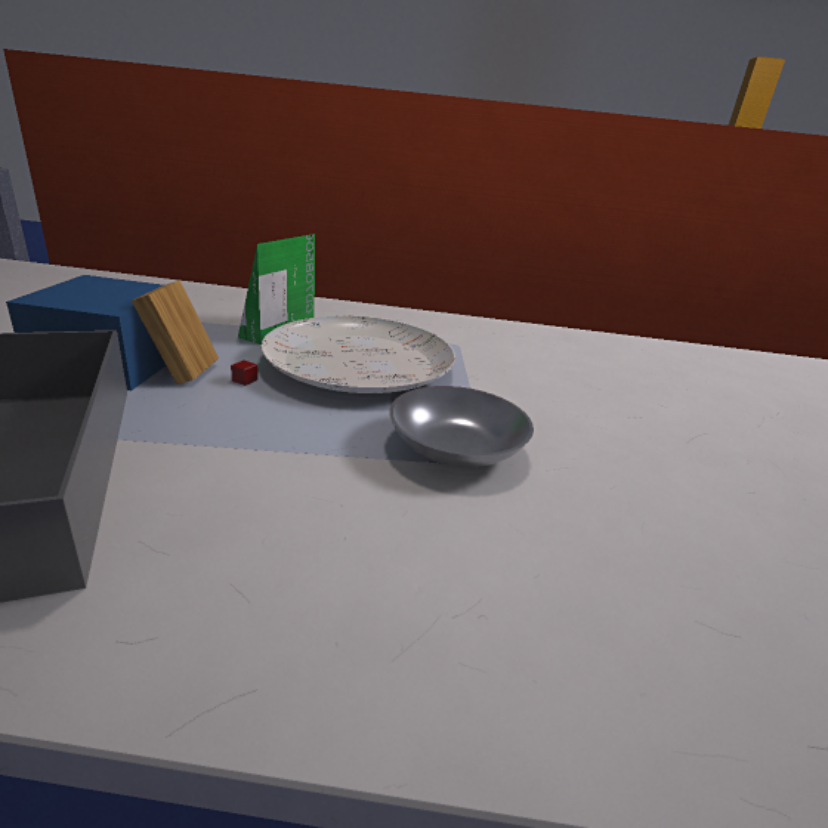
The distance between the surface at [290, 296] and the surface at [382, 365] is 6 in.
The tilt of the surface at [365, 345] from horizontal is 0°.
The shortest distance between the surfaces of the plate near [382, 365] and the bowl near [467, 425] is 1 in.
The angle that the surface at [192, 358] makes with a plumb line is 23°.
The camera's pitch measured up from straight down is 62°.
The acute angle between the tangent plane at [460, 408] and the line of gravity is 45°.
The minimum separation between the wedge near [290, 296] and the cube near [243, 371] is 3 in.
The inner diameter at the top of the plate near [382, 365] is 8 in.
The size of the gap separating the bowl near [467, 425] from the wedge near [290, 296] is 9 in.
